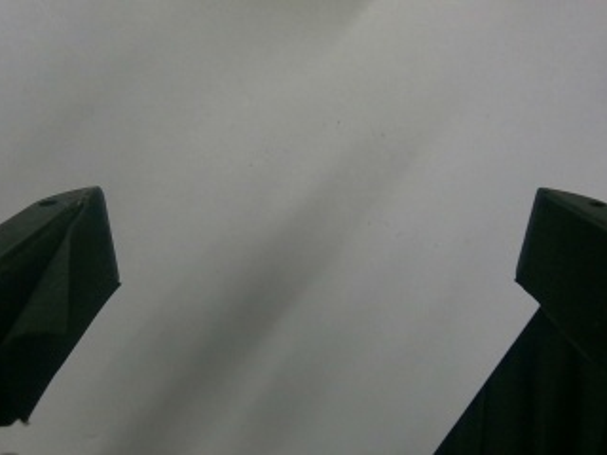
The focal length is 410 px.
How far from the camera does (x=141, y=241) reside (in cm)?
14.2

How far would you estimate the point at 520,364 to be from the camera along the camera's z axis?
7.04 inches

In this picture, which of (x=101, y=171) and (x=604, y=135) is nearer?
(x=101, y=171)

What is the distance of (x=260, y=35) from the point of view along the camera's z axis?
0.148m

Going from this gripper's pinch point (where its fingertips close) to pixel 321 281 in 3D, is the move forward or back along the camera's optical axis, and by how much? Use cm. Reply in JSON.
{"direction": "forward", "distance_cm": 4.9}

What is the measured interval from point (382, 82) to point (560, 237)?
99 mm

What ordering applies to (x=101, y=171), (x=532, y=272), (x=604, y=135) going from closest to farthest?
1. (x=532, y=272)
2. (x=101, y=171)
3. (x=604, y=135)

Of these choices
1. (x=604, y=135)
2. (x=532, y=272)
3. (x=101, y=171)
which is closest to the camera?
(x=532, y=272)

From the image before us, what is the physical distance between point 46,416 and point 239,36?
14.7 cm

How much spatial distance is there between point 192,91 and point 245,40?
0.088ft

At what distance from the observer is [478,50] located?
0.549 feet

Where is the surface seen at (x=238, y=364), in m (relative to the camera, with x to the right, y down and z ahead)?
(-0.024, 0.050, 0.150)

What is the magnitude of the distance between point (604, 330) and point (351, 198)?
3.82 inches

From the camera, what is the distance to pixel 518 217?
174 millimetres

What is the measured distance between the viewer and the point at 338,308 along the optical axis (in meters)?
0.158

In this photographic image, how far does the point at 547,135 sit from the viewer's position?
0.176 meters

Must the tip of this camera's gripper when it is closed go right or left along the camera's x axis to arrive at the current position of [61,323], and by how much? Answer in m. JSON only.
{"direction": "left", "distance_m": 0.045}

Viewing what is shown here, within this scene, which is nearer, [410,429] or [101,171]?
[101,171]

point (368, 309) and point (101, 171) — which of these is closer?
point (101, 171)

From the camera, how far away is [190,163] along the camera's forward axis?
0.474 feet

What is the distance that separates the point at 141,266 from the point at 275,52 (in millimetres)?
90

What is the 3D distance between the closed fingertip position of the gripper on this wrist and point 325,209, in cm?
4.8

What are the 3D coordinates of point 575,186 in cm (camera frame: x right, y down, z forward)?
(11.9, -1.8, 18.0)

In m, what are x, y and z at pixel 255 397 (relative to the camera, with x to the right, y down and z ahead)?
(-0.018, 0.063, 0.152)

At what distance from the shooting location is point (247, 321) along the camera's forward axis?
0.151 metres

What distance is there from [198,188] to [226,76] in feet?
0.135

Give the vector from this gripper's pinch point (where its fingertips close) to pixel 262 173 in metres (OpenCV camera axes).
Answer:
(-0.019, -0.015, 0.043)
